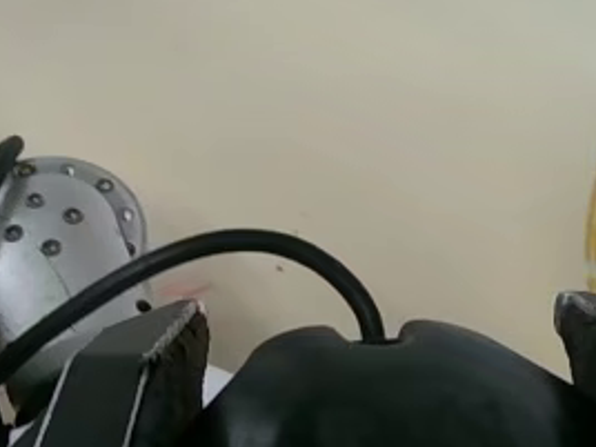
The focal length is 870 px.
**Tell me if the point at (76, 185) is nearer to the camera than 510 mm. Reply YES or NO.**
YES

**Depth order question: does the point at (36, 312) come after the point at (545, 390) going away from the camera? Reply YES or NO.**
YES

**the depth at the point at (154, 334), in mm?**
roughly 83 mm

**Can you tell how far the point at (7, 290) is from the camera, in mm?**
roughly 236 mm

